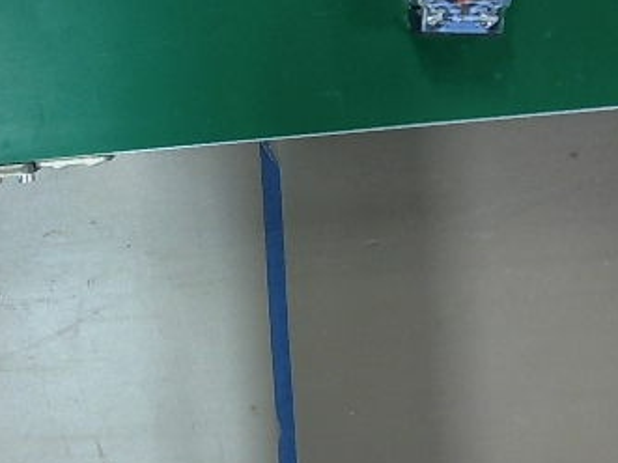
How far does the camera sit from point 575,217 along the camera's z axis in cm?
48.1

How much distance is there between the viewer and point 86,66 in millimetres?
369

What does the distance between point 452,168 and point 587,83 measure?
0.094 meters

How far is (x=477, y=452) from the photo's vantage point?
50.4 cm

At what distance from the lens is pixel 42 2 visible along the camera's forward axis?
0.362m

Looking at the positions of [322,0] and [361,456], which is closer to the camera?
[322,0]

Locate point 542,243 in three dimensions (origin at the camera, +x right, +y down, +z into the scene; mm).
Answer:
(125, 6, 482)

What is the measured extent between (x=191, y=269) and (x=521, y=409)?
0.202 meters

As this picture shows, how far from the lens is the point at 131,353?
1.545 ft

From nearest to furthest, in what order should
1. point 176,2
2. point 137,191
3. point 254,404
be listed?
1. point 176,2
2. point 137,191
3. point 254,404

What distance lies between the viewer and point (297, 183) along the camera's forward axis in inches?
18.15

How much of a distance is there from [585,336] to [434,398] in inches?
3.52

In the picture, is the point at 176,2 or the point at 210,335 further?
the point at 210,335

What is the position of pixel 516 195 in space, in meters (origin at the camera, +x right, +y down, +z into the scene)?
(0.110, -0.020, 0.475)

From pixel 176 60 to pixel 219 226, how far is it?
4.52 inches

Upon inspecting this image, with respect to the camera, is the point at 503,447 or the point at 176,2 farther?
the point at 503,447

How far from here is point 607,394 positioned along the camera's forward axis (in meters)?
0.505

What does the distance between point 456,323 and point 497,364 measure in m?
0.034

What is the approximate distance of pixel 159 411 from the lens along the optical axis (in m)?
0.480

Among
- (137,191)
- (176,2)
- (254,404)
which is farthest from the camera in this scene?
(254,404)

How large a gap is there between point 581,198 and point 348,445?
18.6cm

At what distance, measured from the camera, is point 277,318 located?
0.475 m

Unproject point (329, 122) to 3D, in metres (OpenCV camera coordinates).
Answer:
(0.009, -0.048, 0.384)
